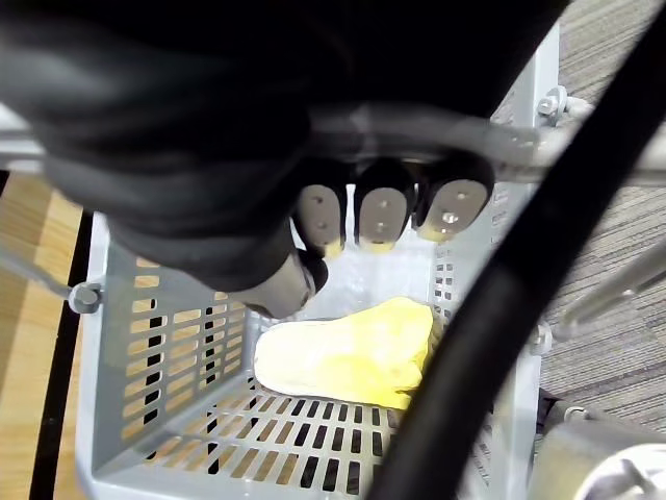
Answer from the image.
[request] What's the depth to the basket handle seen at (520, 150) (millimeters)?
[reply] Maybe 70 mm.
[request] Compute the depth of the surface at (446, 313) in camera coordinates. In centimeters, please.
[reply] I'd say 29 cm.
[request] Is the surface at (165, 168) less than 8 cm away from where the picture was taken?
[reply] Yes.
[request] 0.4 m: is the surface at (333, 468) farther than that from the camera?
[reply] No.
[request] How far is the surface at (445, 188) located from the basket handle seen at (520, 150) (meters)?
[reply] About 0.02 m, straight-line.
